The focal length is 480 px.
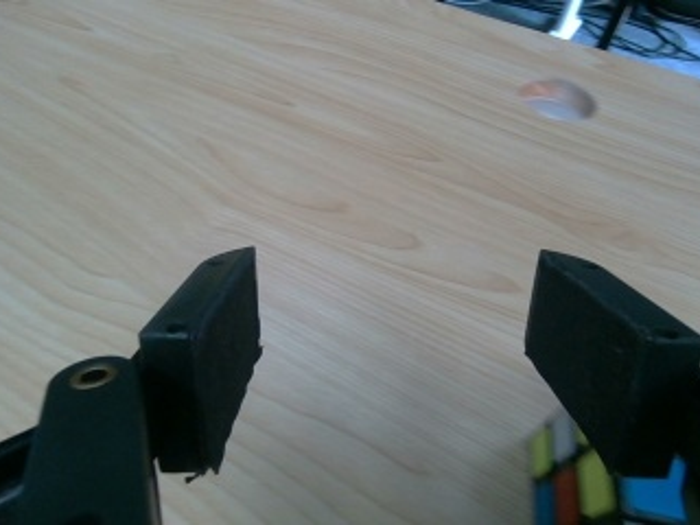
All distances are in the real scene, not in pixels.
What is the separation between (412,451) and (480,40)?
1.019 ft

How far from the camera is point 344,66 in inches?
12.86

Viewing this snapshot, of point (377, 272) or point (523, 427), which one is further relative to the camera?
point (377, 272)

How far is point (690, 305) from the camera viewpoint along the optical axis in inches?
8.44

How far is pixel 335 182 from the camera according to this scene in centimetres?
25.4

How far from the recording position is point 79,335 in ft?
0.630

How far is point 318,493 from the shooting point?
0.160 metres

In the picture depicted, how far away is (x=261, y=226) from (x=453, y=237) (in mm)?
94

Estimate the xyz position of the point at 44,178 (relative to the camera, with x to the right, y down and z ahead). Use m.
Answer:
(-0.160, -0.044, 0.247)

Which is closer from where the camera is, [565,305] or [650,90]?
[565,305]

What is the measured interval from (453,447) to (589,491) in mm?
51

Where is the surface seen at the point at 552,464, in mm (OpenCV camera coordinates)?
(66, 66, 154)

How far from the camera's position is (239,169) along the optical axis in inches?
10.13

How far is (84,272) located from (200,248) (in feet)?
0.168

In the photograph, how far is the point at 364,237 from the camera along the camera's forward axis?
0.231 metres

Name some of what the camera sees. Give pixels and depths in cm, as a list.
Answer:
- colourful puzzle cube [578, 482]: 13.6 cm

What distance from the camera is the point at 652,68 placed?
0.344 m

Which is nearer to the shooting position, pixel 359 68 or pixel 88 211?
pixel 88 211
